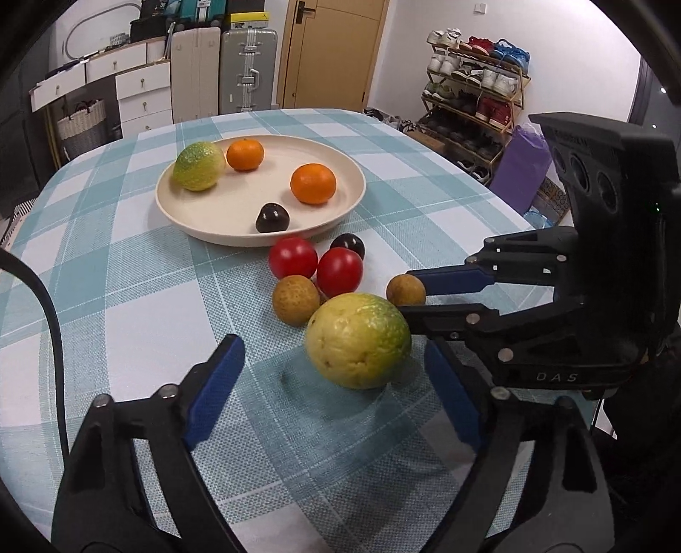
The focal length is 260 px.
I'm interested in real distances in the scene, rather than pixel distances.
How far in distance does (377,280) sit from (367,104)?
9.408ft

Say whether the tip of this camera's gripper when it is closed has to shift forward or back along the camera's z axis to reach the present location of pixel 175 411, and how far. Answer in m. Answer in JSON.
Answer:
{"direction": "back", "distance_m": 0.070}

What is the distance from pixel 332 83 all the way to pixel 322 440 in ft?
8.950

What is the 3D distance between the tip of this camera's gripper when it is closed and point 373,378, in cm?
3.0

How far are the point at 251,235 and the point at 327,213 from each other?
97 mm

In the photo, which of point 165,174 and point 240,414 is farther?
point 165,174

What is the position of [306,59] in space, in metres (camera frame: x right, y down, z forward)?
(-0.245, -1.856, 1.792)

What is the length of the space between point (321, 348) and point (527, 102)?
2.075 metres

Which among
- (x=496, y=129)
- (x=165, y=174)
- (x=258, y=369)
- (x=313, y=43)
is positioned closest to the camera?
(x=258, y=369)

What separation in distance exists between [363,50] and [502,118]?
1.558 meters

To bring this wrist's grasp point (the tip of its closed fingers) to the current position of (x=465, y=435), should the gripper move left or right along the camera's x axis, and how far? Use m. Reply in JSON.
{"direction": "right", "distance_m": 0.044}

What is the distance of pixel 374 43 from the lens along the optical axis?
187.5 centimetres

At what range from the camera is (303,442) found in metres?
0.122

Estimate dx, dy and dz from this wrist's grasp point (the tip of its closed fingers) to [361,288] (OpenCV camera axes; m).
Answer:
(0.022, -0.018, 0.075)

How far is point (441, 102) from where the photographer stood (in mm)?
1565

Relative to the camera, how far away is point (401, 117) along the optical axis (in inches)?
86.18

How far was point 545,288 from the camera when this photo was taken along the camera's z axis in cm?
24.9

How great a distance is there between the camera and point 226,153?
30.6 centimetres

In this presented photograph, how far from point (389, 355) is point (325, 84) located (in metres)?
2.660

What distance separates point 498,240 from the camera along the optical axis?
14.3 cm

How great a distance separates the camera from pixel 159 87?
106.8cm

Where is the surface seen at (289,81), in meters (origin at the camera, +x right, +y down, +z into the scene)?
(-0.403, -1.668, 1.904)

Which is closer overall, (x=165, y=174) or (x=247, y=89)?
(x=165, y=174)

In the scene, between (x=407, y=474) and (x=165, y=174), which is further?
(x=165, y=174)

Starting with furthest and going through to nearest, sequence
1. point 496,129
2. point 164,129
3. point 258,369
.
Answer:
point 496,129 > point 164,129 > point 258,369

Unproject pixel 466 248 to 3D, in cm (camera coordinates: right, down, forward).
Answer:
(14.9, -2.1, 26.8)

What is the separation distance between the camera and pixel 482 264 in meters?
0.145
